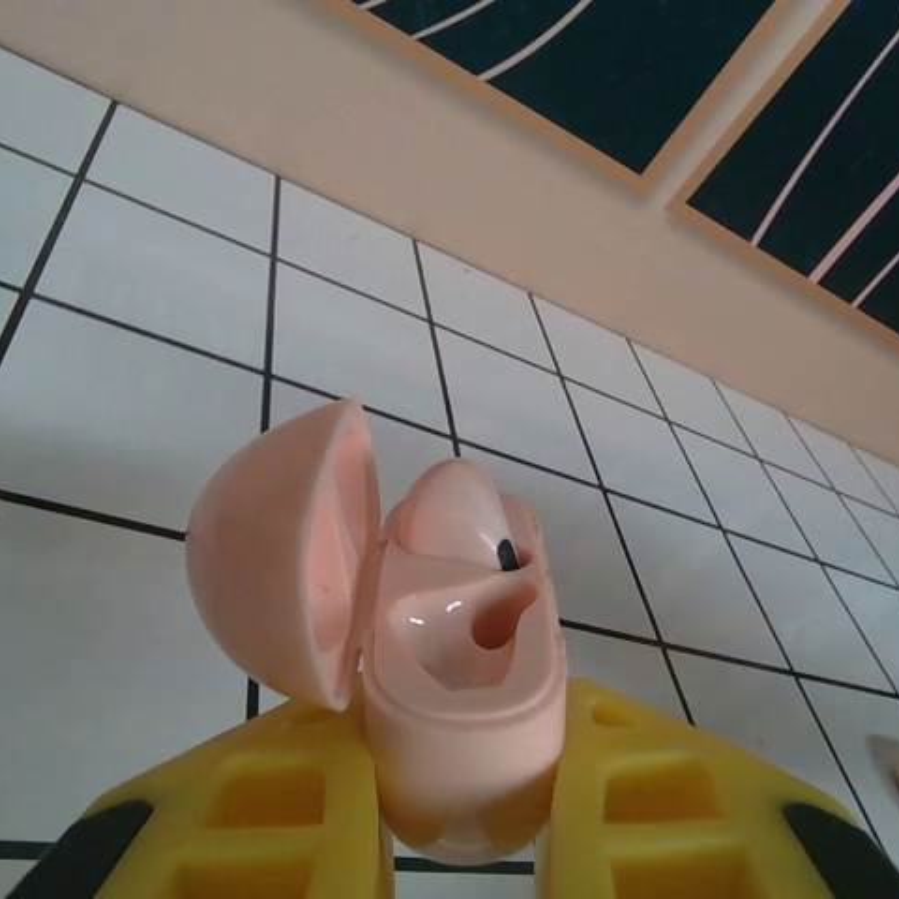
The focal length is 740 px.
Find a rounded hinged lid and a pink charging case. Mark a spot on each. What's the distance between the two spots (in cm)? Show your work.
Rounded hinged lid: at (285, 523), depth ≈ 6.9 cm
Pink charging case: at (439, 598), depth ≈ 8.2 cm
Difference in the image plane ≈ 1.7 cm
Depth difference = 8.2 − 6.9 = 1.3 cm
Straight-line distance = √(difference in the image plane² + depth difference²) = √(1.7² + 1.3²) = 2.1 cm
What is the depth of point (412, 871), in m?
0.215
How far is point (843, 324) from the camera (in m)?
0.627
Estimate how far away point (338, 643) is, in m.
0.073
